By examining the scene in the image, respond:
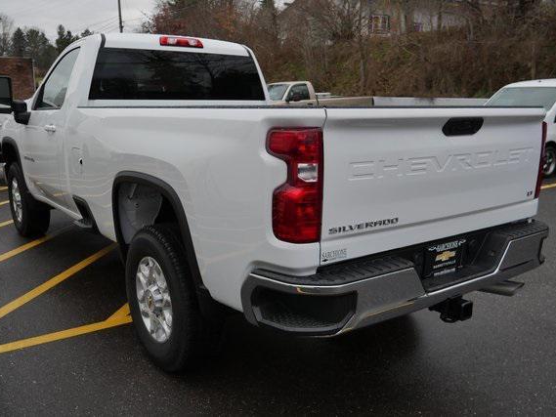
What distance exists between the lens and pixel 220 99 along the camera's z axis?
199 inches

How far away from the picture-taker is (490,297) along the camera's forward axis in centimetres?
451

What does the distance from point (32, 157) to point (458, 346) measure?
4.20 meters

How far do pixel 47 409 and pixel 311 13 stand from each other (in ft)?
97.7

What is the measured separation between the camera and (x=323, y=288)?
91.7 inches

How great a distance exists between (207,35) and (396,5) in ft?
63.4

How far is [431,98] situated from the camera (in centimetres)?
2036

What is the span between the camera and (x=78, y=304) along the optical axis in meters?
4.44

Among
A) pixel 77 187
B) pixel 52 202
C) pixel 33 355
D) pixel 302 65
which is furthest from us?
pixel 302 65

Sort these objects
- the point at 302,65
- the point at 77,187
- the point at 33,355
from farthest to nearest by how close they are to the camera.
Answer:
the point at 302,65 → the point at 77,187 → the point at 33,355

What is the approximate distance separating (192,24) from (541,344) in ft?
138

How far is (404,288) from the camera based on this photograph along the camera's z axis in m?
2.56

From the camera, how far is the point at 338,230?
2455 mm

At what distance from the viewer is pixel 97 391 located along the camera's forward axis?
3142 mm

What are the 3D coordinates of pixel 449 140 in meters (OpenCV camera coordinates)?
(0.87, -0.35, 2.81)

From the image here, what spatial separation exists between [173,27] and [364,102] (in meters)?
39.2

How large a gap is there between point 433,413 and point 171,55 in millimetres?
3488

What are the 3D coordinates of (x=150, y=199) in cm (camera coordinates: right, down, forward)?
(-87, -6, 380)

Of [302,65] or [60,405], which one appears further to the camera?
[302,65]

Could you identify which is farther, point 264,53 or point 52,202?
point 264,53

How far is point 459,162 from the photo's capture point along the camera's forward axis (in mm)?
2871

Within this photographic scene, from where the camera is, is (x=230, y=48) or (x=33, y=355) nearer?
(x=33, y=355)

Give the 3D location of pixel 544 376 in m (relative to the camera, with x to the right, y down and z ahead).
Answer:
(1.56, 0.98, 3.26)
